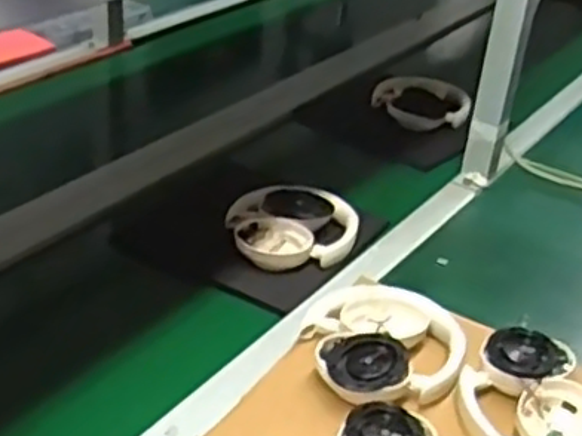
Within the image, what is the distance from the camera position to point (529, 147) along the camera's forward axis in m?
1.380

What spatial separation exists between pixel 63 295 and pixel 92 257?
93 mm

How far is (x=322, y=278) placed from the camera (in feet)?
3.396

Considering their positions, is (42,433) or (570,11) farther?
(570,11)

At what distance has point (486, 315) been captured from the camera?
1229 millimetres

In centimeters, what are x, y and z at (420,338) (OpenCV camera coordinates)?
(13.1, 12.2, 89.7)

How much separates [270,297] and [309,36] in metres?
1.503

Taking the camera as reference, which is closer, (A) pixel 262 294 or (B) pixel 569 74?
(A) pixel 262 294

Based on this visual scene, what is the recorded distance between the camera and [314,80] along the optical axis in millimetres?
1666

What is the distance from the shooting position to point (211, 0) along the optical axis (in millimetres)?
2008

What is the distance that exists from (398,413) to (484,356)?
0.138m

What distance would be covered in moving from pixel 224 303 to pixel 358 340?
0.592 ft

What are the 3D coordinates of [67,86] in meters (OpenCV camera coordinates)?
(-0.390, -0.229, 1.544)

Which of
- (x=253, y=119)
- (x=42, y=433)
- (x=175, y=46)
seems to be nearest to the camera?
(x=42, y=433)

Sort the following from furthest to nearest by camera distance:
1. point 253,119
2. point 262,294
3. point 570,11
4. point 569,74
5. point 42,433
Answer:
1. point 570,11
2. point 569,74
3. point 253,119
4. point 262,294
5. point 42,433

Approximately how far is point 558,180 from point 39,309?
0.969 meters

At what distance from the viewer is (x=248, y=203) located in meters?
1.104

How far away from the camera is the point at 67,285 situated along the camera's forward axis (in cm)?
168.5

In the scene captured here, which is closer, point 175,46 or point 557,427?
point 557,427

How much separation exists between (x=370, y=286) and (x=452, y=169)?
0.359m

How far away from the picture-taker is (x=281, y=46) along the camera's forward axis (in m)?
2.410

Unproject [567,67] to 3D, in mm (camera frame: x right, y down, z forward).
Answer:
(524, -285, 1691)

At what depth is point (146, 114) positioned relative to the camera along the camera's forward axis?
2054 millimetres
